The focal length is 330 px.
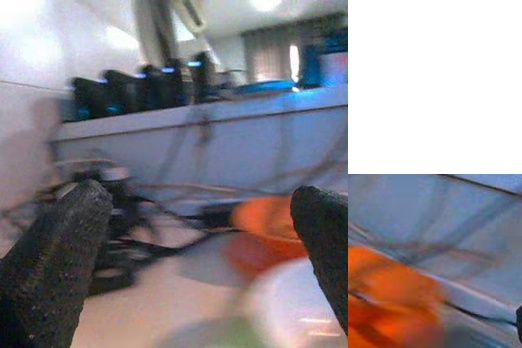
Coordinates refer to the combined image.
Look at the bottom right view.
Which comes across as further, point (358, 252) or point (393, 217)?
point (393, 217)

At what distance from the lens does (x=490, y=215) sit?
48.2cm

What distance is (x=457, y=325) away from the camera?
0.47 meters

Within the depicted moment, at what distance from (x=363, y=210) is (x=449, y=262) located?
0.19 metres

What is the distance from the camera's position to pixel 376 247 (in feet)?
1.87

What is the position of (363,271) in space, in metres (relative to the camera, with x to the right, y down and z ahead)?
(-0.104, 0.015, 0.459)

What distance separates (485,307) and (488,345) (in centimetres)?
7.8

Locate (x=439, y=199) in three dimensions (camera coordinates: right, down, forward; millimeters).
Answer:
(5, -94, 514)

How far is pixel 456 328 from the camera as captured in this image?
0.46 metres

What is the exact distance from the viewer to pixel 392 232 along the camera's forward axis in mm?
556

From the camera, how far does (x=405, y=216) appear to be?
1.776 ft

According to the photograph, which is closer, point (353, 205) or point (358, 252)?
point (358, 252)

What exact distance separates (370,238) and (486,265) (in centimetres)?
21.0

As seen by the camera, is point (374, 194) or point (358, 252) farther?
point (374, 194)

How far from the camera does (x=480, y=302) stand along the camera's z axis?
1.695 ft

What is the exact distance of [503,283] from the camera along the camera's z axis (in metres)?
0.49

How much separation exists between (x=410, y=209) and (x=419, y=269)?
9.9cm
